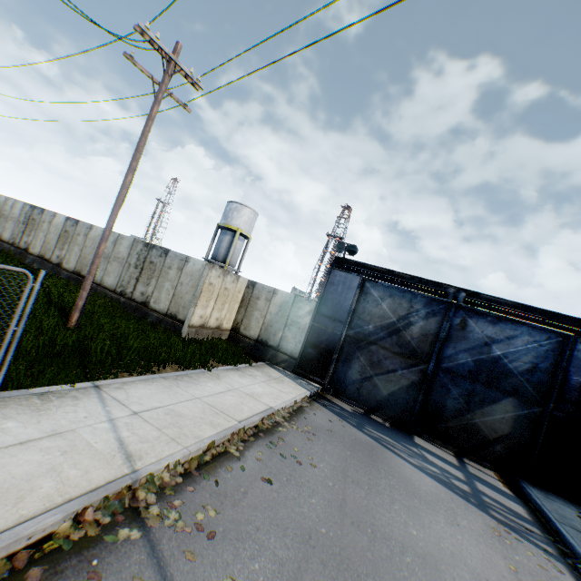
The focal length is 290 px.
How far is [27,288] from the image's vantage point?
4.76 m

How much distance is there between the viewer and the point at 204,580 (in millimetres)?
3295

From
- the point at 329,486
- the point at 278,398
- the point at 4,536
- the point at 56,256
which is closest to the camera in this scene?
the point at 4,536

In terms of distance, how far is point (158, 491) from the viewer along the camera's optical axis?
4.32 metres

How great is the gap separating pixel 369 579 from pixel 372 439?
18.8ft

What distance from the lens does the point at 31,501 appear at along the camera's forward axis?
3.28 meters

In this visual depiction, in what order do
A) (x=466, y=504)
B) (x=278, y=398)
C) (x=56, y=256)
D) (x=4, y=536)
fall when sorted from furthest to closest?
(x=56, y=256), (x=278, y=398), (x=466, y=504), (x=4, y=536)

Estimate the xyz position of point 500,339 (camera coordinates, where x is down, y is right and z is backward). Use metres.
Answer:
(1.92, 8.16, -11.28)

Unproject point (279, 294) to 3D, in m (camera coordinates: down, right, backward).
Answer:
(0.21, -0.59, -14.99)

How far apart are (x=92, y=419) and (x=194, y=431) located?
6.00 feet

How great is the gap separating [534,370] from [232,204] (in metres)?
31.8

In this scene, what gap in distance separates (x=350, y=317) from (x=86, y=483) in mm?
11303

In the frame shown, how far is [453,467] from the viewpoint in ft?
31.7

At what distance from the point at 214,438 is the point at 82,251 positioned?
15.4 meters

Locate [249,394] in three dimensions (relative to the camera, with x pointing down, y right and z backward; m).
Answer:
(3.25, -1.29, -9.09)

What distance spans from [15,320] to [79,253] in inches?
547

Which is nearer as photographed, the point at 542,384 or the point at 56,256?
the point at 542,384

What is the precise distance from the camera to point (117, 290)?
48.1 feet

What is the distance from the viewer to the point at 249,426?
7.21 meters

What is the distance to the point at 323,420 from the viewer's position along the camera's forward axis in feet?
31.8

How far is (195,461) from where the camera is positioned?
5.27 m

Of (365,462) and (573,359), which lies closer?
(365,462)

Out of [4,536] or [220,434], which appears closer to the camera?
[4,536]
